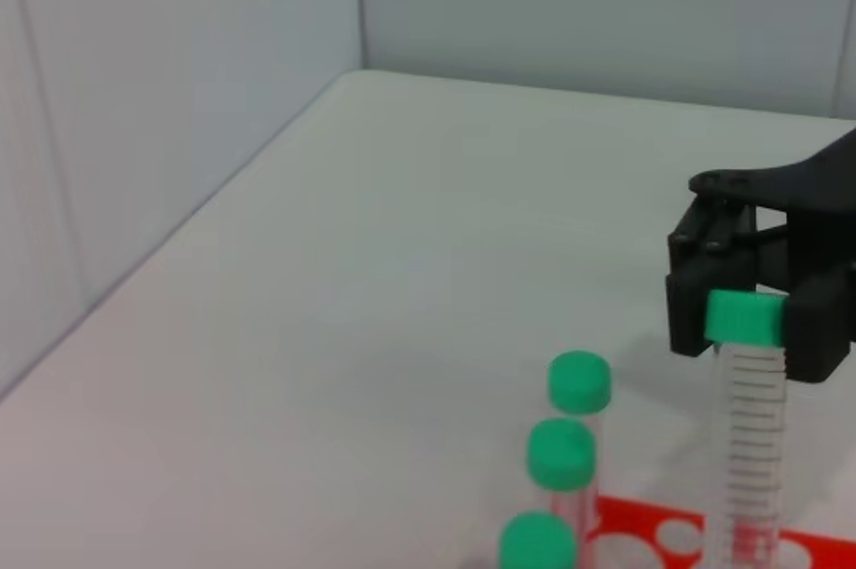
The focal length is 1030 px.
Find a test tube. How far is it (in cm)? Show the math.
Location: (538, 541)
Edge pixels: (500, 541), (575, 541)
Span in the image = 575 − 500 = 75 px
Real span ≈ 1.9 cm
Distance = focal length × real span ÷ span in the image = 1030 × 1.9 ÷ 75 = 26.1 cm
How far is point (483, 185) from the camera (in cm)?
67.2
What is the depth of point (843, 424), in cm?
48.3
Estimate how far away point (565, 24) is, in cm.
80.3
